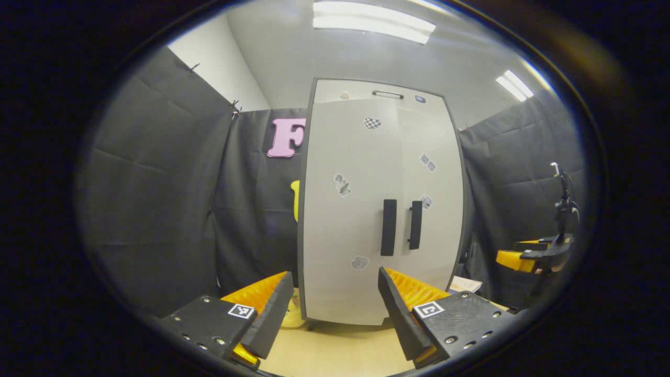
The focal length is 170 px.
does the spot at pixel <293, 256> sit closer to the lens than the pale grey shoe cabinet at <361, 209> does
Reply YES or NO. NO
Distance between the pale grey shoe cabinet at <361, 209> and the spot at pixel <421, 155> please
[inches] Approximately 10.8 in.
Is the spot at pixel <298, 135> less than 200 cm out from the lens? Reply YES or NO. YES
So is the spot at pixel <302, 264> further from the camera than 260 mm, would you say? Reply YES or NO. YES
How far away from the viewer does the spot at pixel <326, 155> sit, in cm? It's roughly 46.9 cm from the lens.
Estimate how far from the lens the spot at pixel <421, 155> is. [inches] The depth is 18.6 in.
